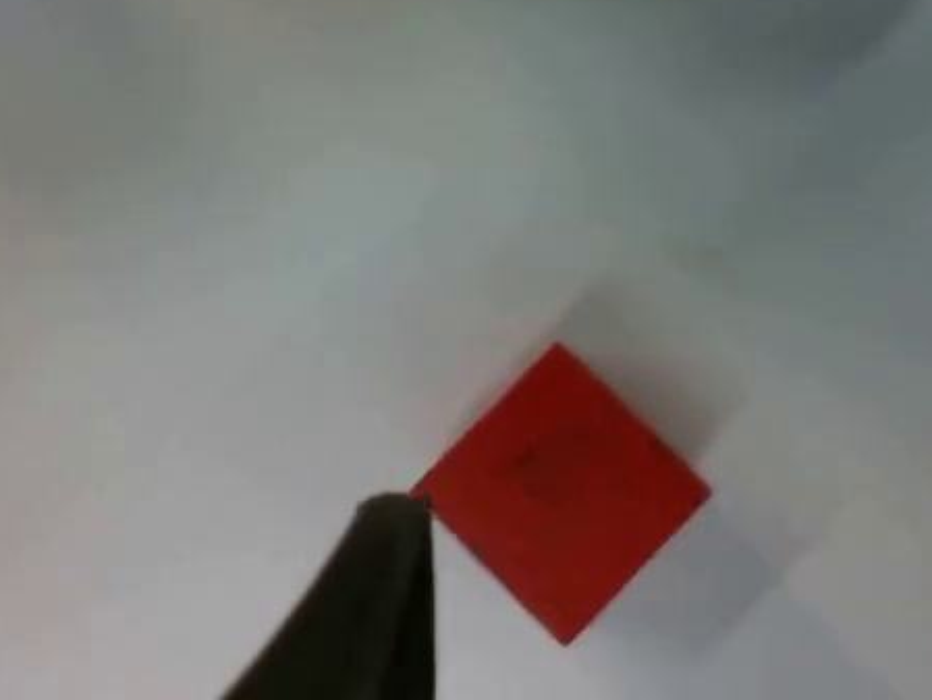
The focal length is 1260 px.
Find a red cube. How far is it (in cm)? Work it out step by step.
Location: (561, 491)
Opposite edges: (486, 415), (638, 568)
Size in the image = sqrt((638 - 486)^2 + (568 - 415)^2) = 216 px
Actual size ≈ 4.7 cm
Distance from the camera = focal length * actual size / size in the image = 1260 * 4.7 / 216 = 27.4 cm
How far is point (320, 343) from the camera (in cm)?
33.6
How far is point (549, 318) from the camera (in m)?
0.335
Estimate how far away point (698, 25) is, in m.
0.347
